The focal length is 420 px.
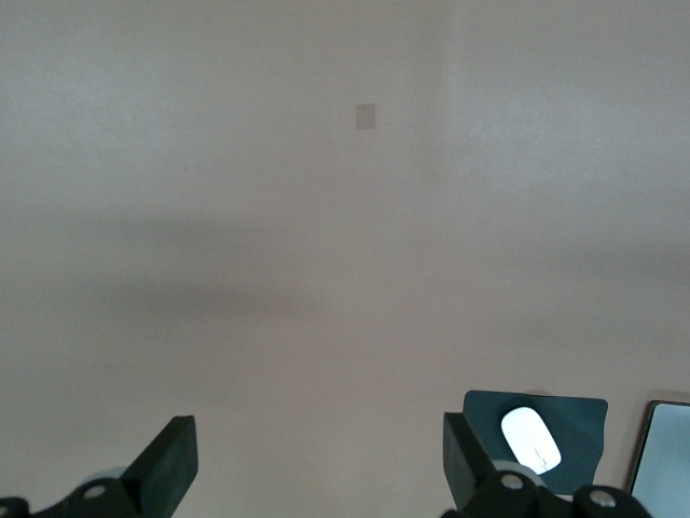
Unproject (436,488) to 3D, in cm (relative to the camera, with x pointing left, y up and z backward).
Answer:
(-13.2, -33.7, -62.3)

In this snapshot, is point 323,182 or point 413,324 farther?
point 413,324

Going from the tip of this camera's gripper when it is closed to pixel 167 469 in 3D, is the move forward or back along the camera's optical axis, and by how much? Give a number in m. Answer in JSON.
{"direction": "back", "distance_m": 0.038}

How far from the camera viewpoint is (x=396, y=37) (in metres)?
0.49

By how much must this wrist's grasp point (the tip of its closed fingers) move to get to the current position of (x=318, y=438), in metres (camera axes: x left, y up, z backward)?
(0.033, -0.193, -0.443)

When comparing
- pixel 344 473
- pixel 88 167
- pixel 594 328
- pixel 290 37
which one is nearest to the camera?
pixel 290 37

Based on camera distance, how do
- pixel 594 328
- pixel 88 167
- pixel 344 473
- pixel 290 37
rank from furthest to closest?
1. pixel 344 473
2. pixel 594 328
3. pixel 88 167
4. pixel 290 37

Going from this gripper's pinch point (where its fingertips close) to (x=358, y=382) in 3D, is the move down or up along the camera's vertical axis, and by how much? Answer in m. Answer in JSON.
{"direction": "down", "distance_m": 0.105}

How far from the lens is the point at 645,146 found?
1.688 ft

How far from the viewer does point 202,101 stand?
51.0 cm

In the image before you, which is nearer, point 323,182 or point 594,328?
point 323,182

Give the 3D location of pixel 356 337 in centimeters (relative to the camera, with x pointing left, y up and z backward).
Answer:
(-1.1, -10.1, -57.3)

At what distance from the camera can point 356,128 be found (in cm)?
51.5

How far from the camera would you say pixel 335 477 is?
0.62m

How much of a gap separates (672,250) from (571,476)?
1.155ft

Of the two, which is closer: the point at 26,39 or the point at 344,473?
the point at 26,39

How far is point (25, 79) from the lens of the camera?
1.660ft

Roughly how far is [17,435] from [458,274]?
0.68 meters

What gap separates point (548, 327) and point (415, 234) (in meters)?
0.23

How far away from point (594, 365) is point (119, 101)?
0.72 m

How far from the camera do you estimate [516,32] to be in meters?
0.49

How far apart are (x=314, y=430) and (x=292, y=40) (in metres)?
0.52

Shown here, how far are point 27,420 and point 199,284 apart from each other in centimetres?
33.9

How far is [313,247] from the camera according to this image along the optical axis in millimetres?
548

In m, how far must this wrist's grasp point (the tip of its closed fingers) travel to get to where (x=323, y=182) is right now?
0.40

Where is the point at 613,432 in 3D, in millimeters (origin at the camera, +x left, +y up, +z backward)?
(-385, -244, -600)

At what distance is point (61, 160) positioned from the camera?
1.728 feet
